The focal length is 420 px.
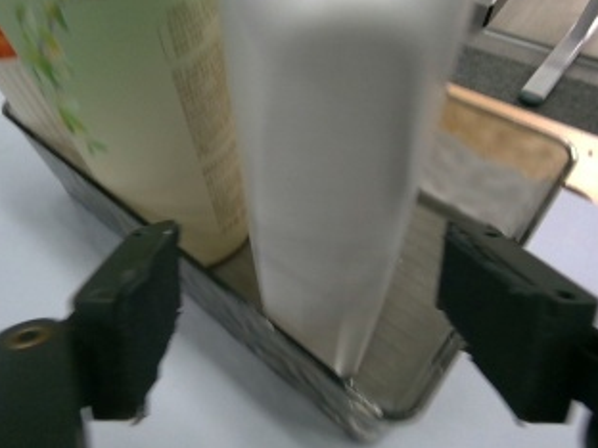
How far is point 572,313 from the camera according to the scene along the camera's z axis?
6.8cm

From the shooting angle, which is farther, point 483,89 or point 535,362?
point 483,89

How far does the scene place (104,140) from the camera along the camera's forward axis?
6.17 inches

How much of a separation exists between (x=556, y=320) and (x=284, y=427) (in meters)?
0.163

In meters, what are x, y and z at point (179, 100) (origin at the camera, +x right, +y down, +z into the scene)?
(-0.044, -0.046, 0.151)

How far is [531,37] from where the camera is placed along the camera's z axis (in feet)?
4.699

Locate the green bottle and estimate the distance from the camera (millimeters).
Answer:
(135,117), 149 millimeters

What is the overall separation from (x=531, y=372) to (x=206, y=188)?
5.99 inches

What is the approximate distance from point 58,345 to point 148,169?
11.9cm

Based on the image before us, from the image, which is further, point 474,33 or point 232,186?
point 474,33

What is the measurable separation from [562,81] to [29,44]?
4.972 ft

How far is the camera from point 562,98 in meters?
1.262

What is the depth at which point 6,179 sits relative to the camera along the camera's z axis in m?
0.295

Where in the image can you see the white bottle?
[338,167]

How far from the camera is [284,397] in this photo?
20.8 centimetres

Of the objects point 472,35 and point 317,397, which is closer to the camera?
point 317,397

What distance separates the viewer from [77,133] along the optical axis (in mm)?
157

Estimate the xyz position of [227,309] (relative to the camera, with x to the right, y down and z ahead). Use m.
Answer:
(-0.032, 0.037, 0.182)

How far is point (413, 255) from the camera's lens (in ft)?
0.824
